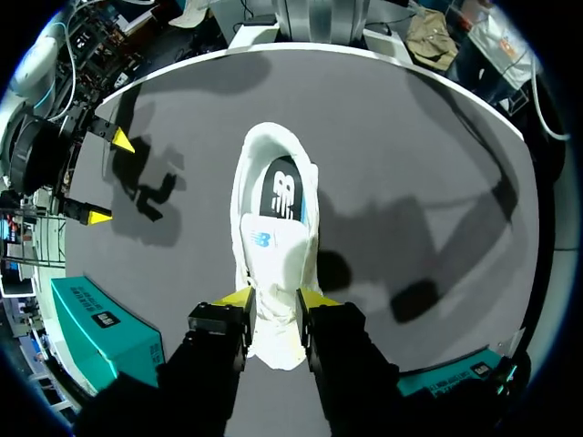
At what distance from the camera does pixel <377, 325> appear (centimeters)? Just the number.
23.1
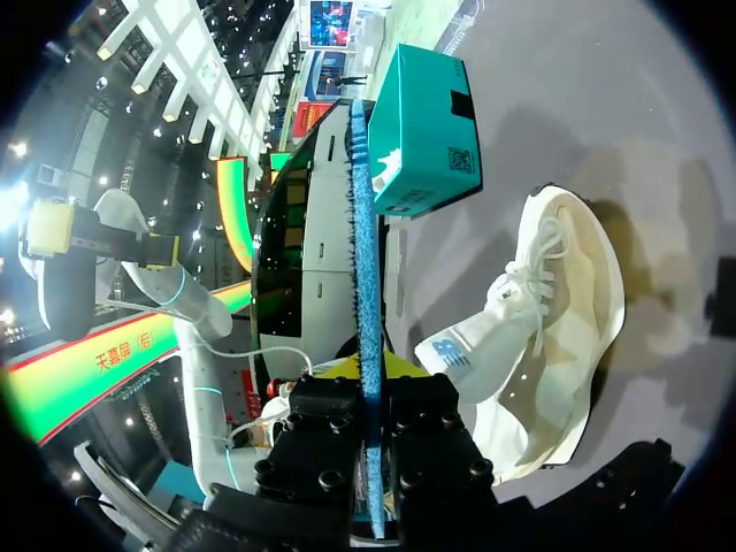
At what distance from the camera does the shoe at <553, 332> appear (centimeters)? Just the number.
13.7
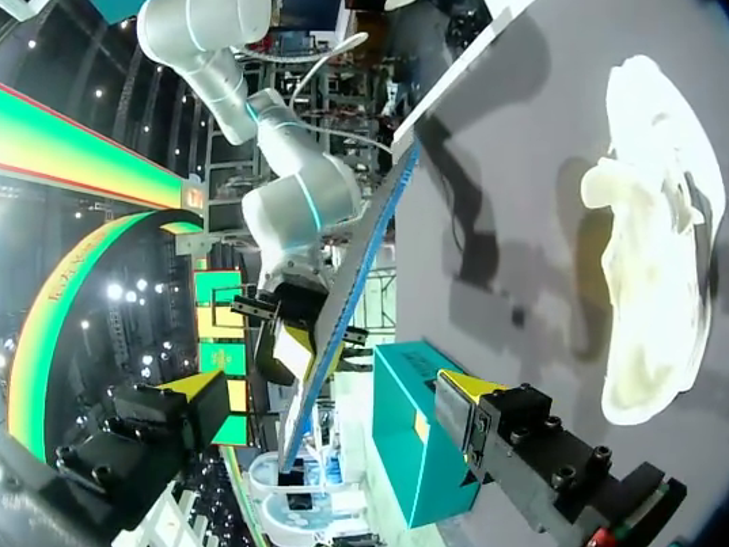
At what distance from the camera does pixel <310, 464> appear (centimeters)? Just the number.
535.7
